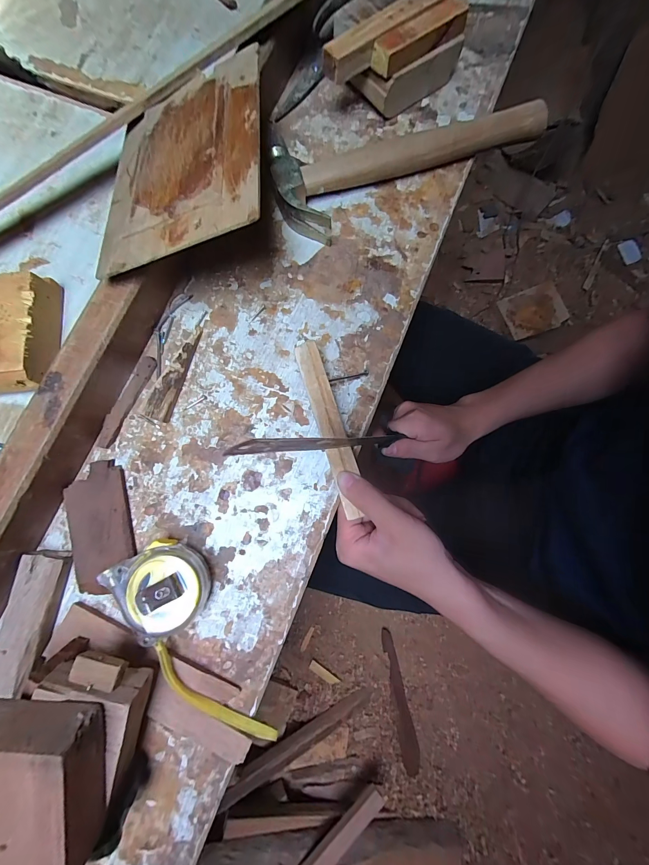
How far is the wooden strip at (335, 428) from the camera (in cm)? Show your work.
Opposite edges: (304, 341), (361, 521)
Real span ~ 16.5 cm
Span in the image = sqrt((361 - 304)**2 + (521 - 341)**2) = 189 px
Focal length ~ 320 px
Depth = focal length * real span / span in the image = 320 * 16.5 / 189 = 27.9 cm
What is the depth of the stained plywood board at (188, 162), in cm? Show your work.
Opposite edges: (256, 44), (100, 280)
Real span ~ 24.3 cm
Span in the image = sqrt((256 - 100)**2 + (280 - 44)**2) = 283 px
Depth = focal length * real span / span in the image = 320 * 24.3 / 283 = 27.5 cm
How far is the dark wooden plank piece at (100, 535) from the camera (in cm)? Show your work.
Opposite edges: (87, 475), (106, 593)
Real span ~ 10.7 cm
Span in the image = sqrt((106 - 87)**2 + (593 - 475)**2) = 120 px
Depth = focal length * real span / span in the image = 320 * 10.7 / 120 = 28.5 cm
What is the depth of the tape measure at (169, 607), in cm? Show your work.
Opposite edges: (143, 550), (273, 742)
Real span ~ 18.4 cm
Span in the image = sqrt((273 - 143)**2 + (742 - 550)**2) = 232 px
Depth = focal length * real span / span in the image = 320 * 18.4 / 232 = 25.4 cm
